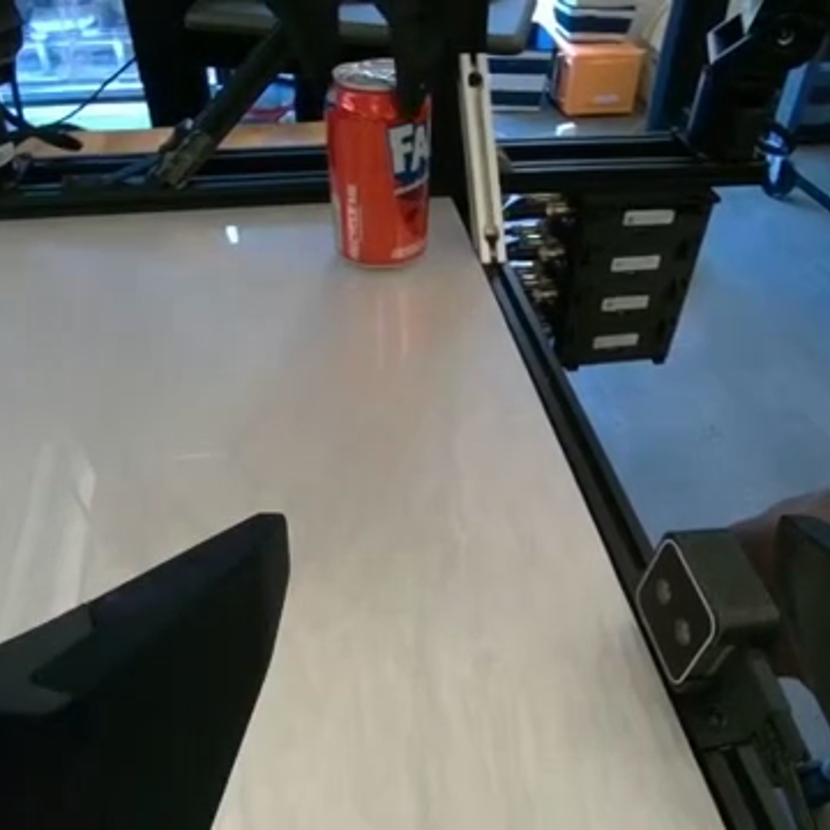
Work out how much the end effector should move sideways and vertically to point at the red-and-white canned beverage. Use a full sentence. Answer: For a straight-on approach to the red-and-white canned beverage, shift the end effector 2.0 inches left and 2.4 inches up.
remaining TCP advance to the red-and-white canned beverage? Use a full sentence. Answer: Along the tool axis, the red-and-white canned beverage sits beyond the tool tip by 15.8 inches.
